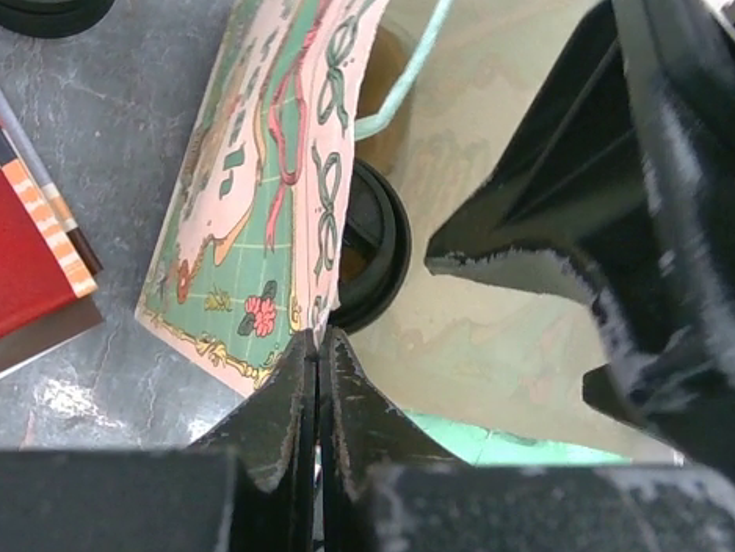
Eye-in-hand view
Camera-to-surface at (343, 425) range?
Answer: Around 8.8 centimetres
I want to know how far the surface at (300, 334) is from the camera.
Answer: Around 13.7 centimetres
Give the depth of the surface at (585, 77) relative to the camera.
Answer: Around 13.4 centimetres
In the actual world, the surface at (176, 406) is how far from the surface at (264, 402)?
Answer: Around 30.7 centimetres
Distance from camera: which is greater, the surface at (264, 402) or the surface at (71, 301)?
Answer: The surface at (71, 301)
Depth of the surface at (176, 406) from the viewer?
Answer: Around 37.9 centimetres
